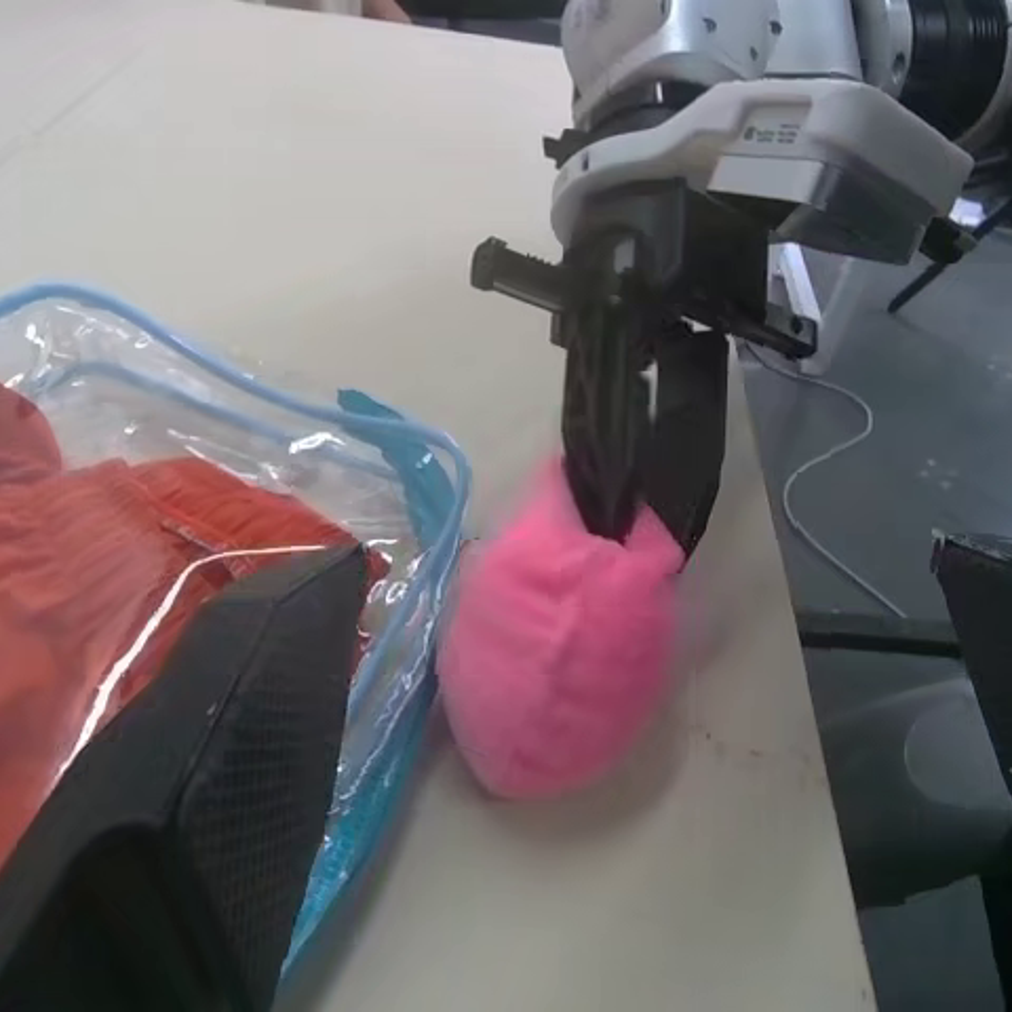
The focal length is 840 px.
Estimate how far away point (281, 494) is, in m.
0.251
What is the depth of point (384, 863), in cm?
18.9
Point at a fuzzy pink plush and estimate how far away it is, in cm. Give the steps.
Pixel: (557, 644)
Opposite edges: (516, 797), (591, 536)
Size in pixels = √((591 - 516)² + (797 - 536)²) = 272 px
Actual size ≈ 6.6 cm
Depth = focal length × actual size / size in pixels = 840 × 6.6 / 272 = 20.4 cm
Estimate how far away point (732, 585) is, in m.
0.268
